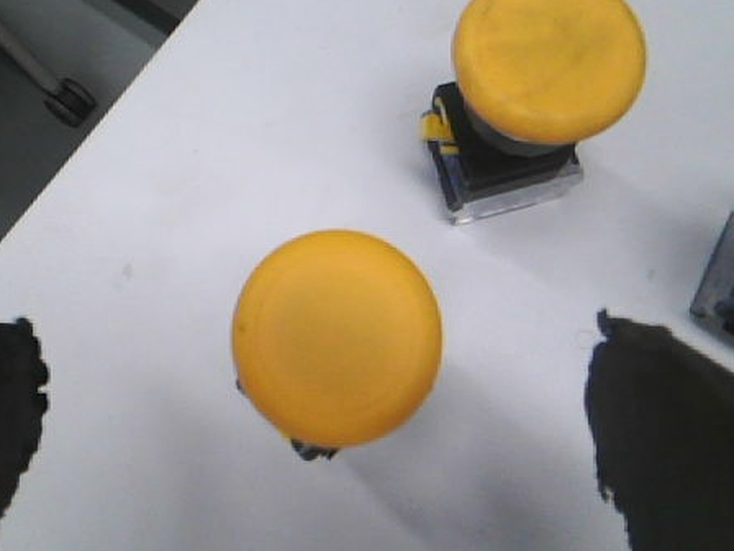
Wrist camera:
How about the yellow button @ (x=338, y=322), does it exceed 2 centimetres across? yes
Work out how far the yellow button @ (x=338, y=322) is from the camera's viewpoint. about 14.3 centimetres
